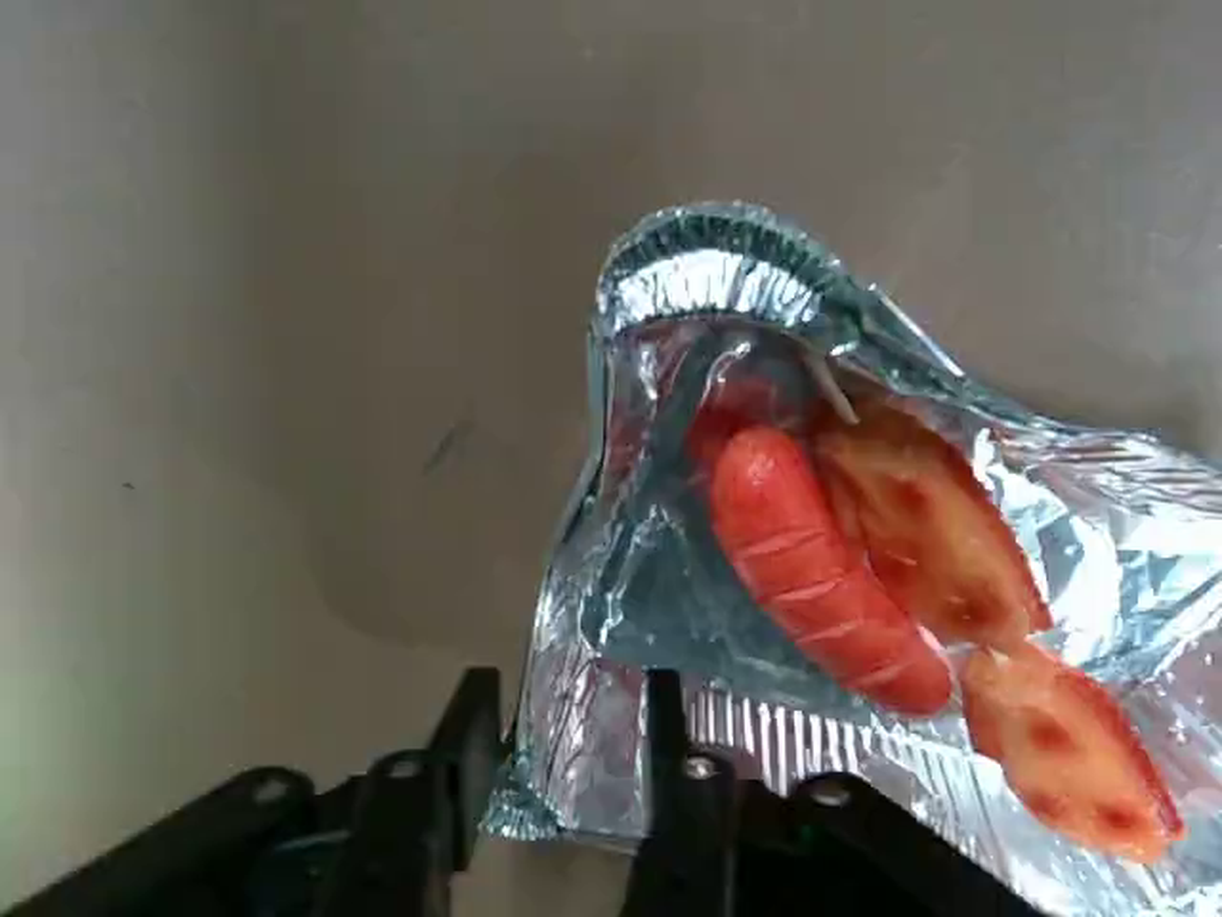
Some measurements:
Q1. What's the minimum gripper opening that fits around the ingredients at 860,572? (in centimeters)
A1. 2.7 centimeters

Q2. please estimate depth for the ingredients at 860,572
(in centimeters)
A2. 18.1 centimeters

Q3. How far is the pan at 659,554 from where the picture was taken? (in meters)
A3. 0.183 meters

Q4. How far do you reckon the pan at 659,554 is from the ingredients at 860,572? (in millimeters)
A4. 49 millimeters

